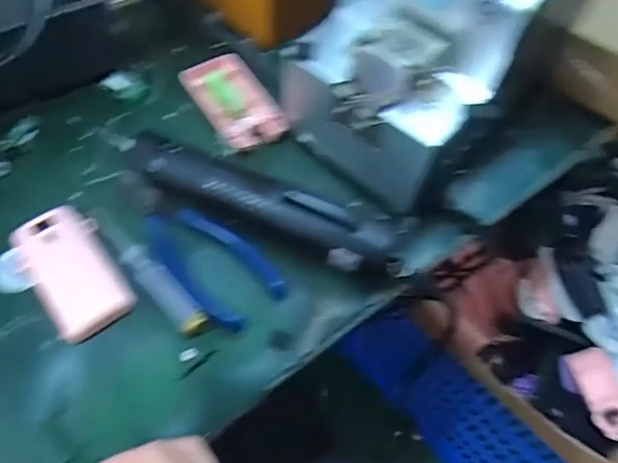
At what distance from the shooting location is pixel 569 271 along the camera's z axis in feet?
2.194

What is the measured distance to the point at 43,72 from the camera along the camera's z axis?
0.385m

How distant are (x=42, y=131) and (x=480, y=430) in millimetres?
729

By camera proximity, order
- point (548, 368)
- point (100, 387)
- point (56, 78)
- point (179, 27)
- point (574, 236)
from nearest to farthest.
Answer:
1. point (100, 387)
2. point (56, 78)
3. point (179, 27)
4. point (548, 368)
5. point (574, 236)

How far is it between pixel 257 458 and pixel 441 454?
337 millimetres

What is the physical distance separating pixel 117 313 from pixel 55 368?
0.049 m

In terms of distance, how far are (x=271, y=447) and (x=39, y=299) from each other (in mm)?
730

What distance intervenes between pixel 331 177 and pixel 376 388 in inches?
27.99

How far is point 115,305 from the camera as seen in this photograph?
0.319 meters

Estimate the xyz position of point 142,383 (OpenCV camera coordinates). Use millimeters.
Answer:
(-101, 92, 300)

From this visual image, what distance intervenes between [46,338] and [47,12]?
0.227 m

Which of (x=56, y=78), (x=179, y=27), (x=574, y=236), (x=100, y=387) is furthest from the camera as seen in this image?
(x=574, y=236)

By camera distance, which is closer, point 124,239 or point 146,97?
point 124,239

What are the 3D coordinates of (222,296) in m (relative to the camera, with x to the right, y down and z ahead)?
(-0.058, 0.043, 0.334)

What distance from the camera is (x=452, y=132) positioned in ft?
1.014

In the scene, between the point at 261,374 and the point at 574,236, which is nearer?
the point at 261,374

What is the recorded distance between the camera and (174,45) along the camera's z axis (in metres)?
0.485

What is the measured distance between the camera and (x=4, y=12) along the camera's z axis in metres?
0.340

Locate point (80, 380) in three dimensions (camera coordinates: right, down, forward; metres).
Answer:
(-0.140, 0.092, 0.302)

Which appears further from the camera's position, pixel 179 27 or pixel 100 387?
pixel 179 27

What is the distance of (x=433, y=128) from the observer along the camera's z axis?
1.013 feet

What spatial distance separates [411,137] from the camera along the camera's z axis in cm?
30.9

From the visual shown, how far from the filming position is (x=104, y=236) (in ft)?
1.123
